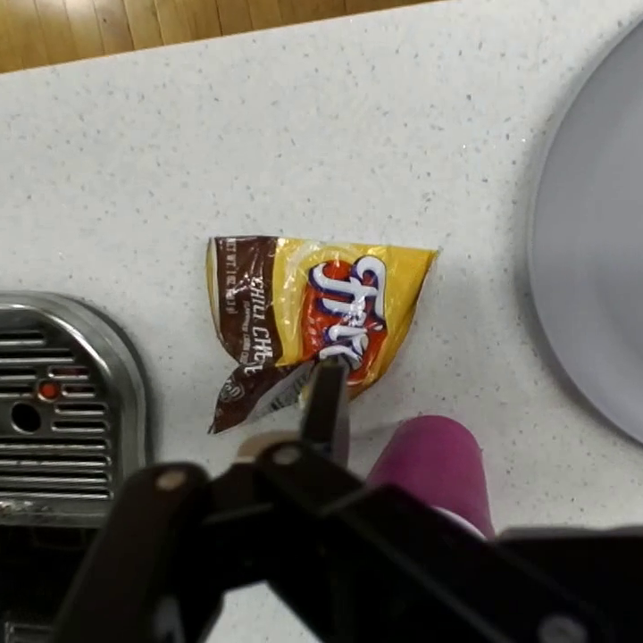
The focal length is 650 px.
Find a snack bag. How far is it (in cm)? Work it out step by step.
Pixel: (313, 300)
Opposite edges: (217, 334), (406, 330)
Span in pixels = sqrt((406 - 217)^2 + (334 - 330)^2) = 189 px
Real span ≈ 10.7 cm
Depth = focal length * real span / span in pixels = 650 * 10.7 / 189 = 36.8 cm
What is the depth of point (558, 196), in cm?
33.6
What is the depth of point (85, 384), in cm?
36.5
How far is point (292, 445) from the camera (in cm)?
11.9
